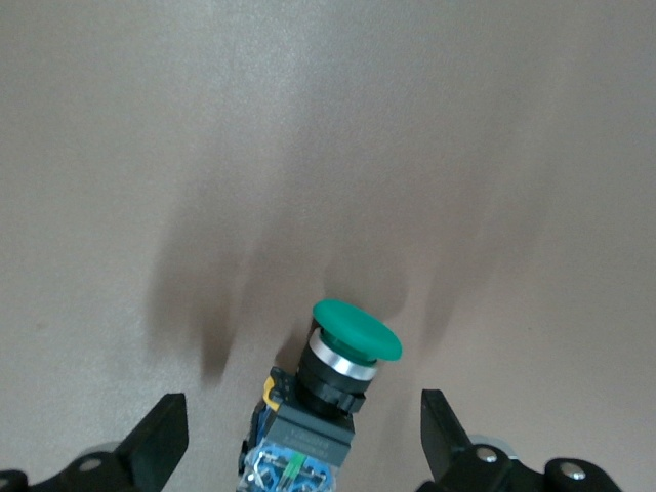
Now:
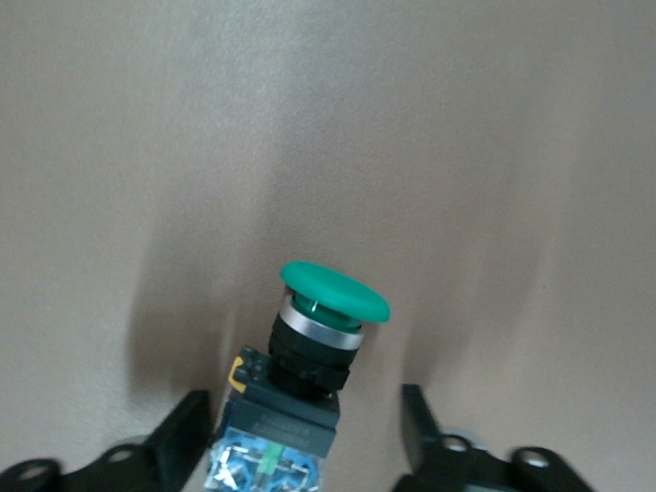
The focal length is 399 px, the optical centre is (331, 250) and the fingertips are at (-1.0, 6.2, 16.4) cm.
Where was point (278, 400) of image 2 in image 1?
[305, 418]
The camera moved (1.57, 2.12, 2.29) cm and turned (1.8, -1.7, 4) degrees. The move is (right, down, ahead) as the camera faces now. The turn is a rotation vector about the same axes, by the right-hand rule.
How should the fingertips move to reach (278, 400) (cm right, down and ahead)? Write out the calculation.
Match in image 1: (305, 418)
Lens distortion: small
With the camera's turn undone = (305, 418) rotated by (-1.8, 1.7, -4) degrees = (329, 434)
Parallax in x = 329 - 278 = 51 px
Pixels from centre = 329 - 331 = -2 px
Depth = (focal length * move right - pixels from centre * move ahead) / parallax = (399 * 1.57 - (-2) * 2.29) / 51 = (626.43 - (-4.58)) / 51 = 631.01 / 51 = 12.4 cm
Right of the camera = (x - centre x) * depth / focal length = (278 - 331) * 12.4 / 399 = -1.6 cm
Down from the camera = (y - centre y) * depth / focal length = (400 - 250) * 12.4 / 399 = 4.7 cm
From the fingertips = (right, down, depth) - fingertips = (-1.6, 4.7, 12.4) - (-1.0, 6.2, 16.4) = (-0.6, -1.5, -4.0) cm
Would the fingertips close on that exact spot? no
